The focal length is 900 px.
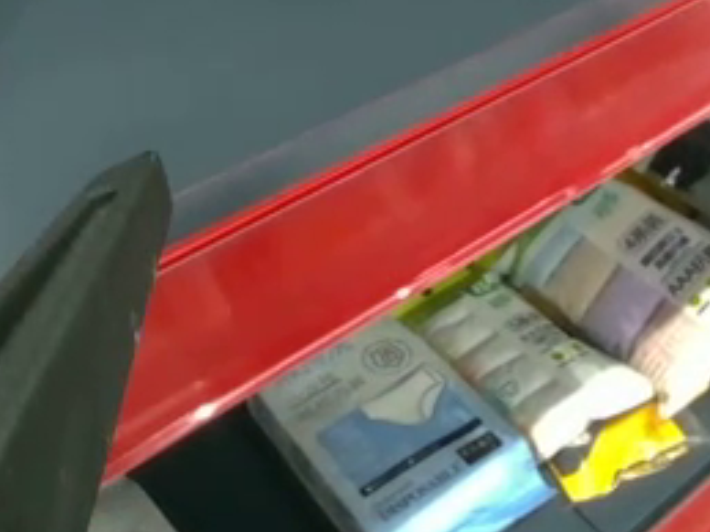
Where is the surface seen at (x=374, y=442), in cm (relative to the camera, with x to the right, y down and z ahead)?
(1.3, 11.6, 59.8)

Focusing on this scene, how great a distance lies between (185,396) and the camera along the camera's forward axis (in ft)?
0.70

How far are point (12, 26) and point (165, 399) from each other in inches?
5.47

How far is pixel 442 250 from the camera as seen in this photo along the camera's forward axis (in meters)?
0.24

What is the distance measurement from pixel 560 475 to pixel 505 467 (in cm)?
4.9

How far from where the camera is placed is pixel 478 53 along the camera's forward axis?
9.33 inches

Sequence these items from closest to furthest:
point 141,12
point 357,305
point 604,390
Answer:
point 357,305 < point 141,12 < point 604,390

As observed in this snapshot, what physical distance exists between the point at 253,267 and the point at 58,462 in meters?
0.12

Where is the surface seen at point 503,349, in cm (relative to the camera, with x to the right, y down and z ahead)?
(10.8, 6.1, 65.3)

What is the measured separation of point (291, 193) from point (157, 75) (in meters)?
0.06

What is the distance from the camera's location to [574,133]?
25.6cm

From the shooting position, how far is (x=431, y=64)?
235 millimetres

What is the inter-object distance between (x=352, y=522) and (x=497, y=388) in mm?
136

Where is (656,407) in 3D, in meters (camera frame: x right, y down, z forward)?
(0.211, 0.099, 0.619)

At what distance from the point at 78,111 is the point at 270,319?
7.8 centimetres

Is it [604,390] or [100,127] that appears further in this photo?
[604,390]

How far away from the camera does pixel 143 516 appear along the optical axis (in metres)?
0.57

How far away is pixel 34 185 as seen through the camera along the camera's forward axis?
22.2 cm

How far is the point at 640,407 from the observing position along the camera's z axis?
61.7 cm

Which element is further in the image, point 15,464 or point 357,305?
point 357,305

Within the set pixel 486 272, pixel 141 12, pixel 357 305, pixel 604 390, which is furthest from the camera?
pixel 486 272

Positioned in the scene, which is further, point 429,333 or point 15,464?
point 429,333

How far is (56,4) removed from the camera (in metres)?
0.29
